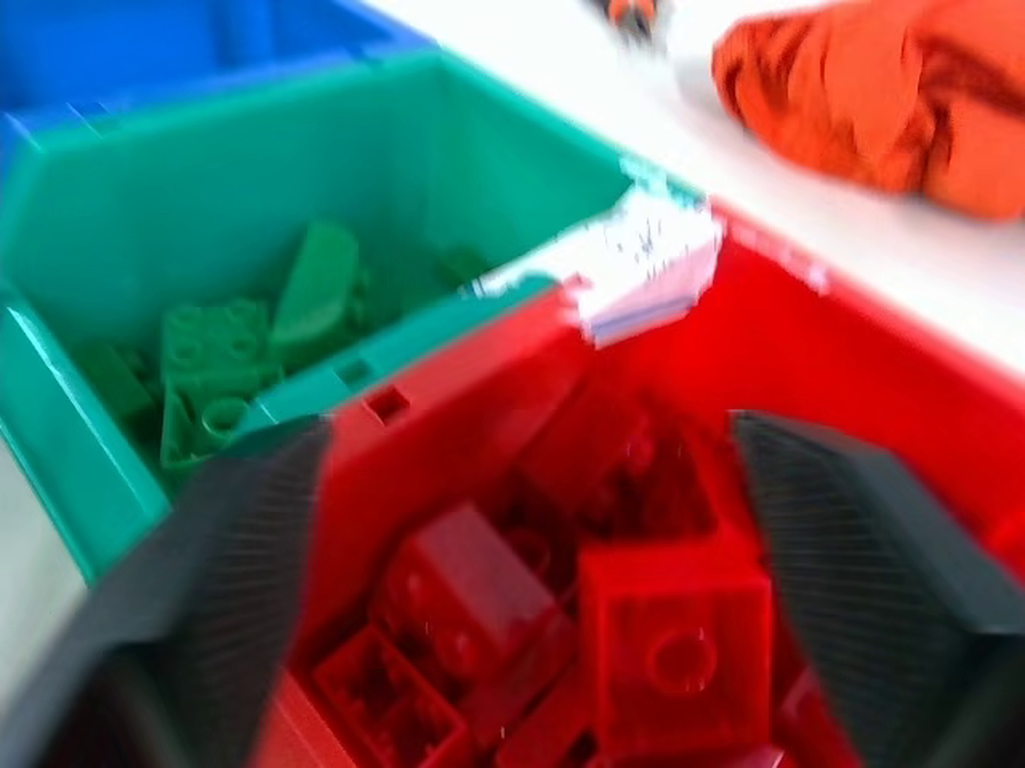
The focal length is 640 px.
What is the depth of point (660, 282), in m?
0.171
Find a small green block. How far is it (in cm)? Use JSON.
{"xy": [322, 308], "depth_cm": 19.7}
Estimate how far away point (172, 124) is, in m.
0.175
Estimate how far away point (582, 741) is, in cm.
12.4
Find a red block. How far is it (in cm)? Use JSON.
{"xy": [678, 612], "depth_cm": 12.2}
